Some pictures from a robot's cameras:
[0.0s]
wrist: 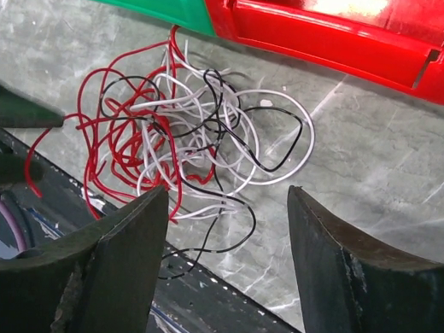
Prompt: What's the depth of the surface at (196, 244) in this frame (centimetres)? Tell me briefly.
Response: I'd say 26.0 cm.

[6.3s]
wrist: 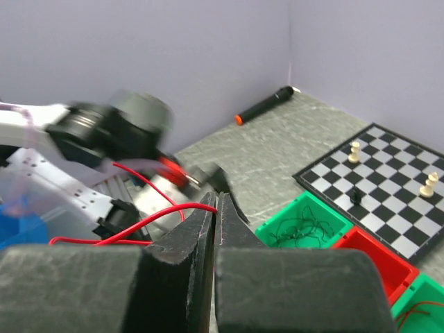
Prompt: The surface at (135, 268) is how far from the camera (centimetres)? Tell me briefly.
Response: Approximately 3.2 cm.

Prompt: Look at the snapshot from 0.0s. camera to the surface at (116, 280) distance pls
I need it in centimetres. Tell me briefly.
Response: It's 8.9 cm away.

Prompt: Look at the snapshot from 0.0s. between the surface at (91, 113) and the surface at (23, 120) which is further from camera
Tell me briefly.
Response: The surface at (91, 113) is more distant.

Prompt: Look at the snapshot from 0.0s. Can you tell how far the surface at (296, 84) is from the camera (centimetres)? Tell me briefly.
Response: 19.6 cm or so.

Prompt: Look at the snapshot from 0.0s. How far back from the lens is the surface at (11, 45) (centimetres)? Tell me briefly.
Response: Its depth is about 32.3 cm.

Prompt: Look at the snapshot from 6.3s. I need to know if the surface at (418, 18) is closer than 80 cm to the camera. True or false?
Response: True.

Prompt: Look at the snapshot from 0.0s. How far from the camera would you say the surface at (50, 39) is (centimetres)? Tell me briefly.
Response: About 29.5 cm.

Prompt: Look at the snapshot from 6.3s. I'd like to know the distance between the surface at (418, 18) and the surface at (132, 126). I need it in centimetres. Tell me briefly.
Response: approx 65.3 cm

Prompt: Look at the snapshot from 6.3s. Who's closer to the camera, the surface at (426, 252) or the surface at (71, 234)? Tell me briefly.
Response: That's the surface at (426, 252).

